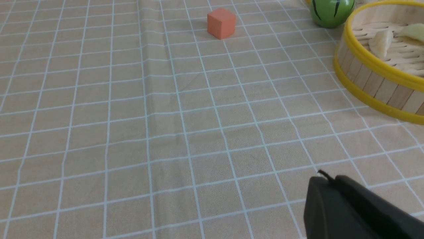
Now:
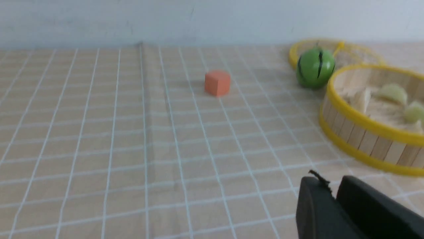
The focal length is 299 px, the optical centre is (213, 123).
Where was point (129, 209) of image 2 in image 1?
[130, 163]
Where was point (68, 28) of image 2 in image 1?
out of view
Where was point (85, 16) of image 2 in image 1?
out of view
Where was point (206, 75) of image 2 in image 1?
[209, 14]
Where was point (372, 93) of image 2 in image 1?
[395, 34]
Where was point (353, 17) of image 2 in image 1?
out of view
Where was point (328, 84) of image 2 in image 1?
[346, 24]
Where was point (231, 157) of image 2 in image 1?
[235, 107]
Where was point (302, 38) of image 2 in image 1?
out of view
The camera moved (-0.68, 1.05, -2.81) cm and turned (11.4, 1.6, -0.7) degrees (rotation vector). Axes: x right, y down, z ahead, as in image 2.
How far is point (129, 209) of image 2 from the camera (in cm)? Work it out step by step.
Same point in image 1: (130, 163)
Lens distortion: small
Corrected for the turn = (130, 163) rotated by (-11.4, -1.6, 0.7) degrees = (116, 226)
Parallax in y = 226 - 209 = 17 px
Pixels from centre = 226 - 123 = 103 px
Depth = (focal length * move down - pixels from centre * move ahead) / parallax = (299 * 1.05 - 103 * (-2.81)) / 17 = (313.95 - (-289.43)) / 17 = 603.38 / 17 = 35.5 cm
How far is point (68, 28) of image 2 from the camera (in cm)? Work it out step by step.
Same point in image 1: out of view, so can't triangulate
Depth by eye ~ 72.6 cm
